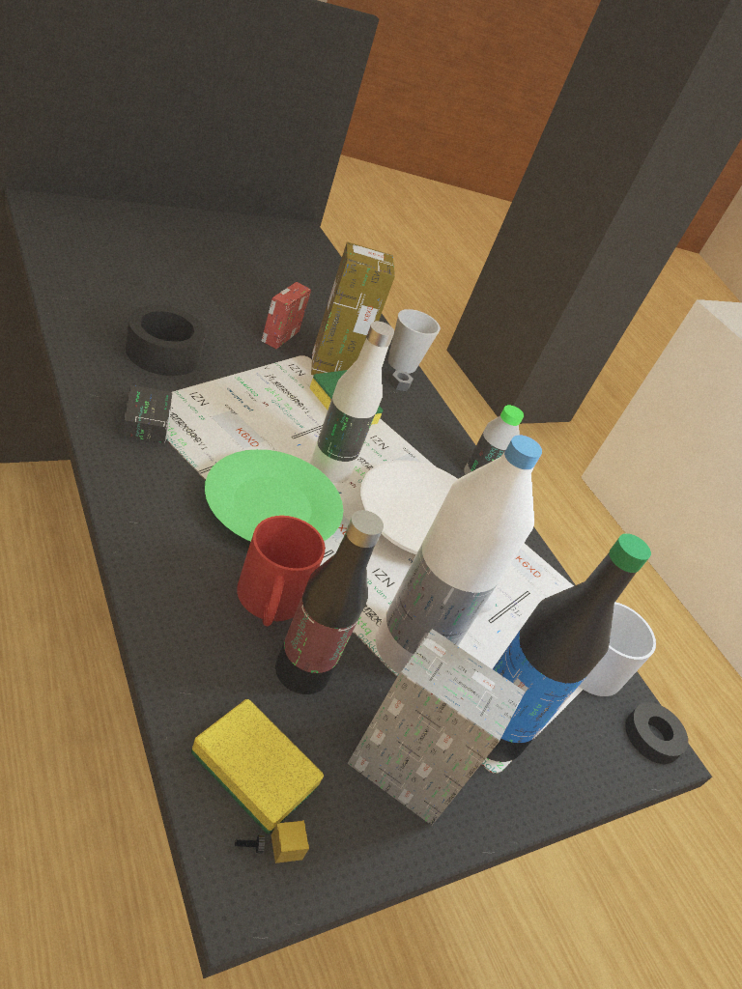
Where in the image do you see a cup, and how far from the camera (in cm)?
(411, 340), 130.1 cm

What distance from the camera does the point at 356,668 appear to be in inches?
34.45

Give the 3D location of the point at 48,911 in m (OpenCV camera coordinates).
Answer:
(-0.483, 0.625, 1.193)

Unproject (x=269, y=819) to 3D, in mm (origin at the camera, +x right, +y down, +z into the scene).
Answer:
(-90, 286, 699)

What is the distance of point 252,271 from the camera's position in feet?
4.727

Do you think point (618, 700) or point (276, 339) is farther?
point (276, 339)

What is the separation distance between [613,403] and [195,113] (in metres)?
1.939

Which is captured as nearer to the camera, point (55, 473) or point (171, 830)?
point (171, 830)

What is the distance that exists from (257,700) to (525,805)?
0.967 feet

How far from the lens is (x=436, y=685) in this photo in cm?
68.7

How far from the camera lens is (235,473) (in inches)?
40.25

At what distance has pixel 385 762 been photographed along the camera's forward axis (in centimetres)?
75.6

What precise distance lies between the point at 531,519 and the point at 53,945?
3.199 feet

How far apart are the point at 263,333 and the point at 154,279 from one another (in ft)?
0.709

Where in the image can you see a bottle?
(353, 408)

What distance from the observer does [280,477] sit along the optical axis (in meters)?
1.052

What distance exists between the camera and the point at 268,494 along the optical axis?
3.353 feet

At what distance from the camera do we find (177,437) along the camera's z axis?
3.459 ft
